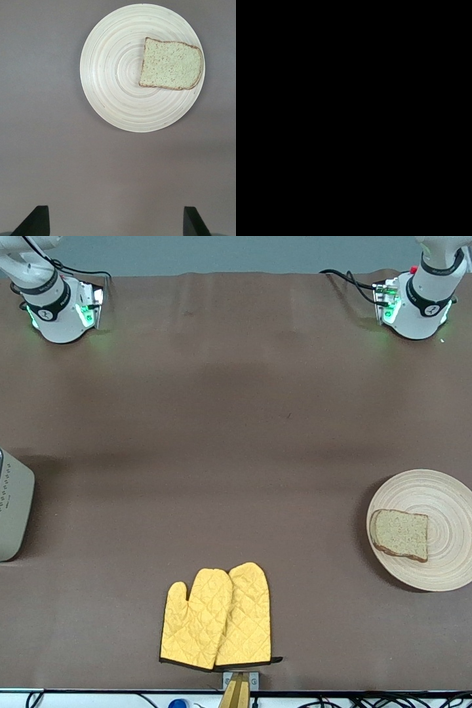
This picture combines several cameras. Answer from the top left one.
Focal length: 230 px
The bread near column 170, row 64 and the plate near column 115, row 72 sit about 14.1 cm from each other.
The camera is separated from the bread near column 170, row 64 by 54.2 cm.
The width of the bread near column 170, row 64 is 14.1 cm.
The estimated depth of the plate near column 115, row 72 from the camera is 58.1 cm.
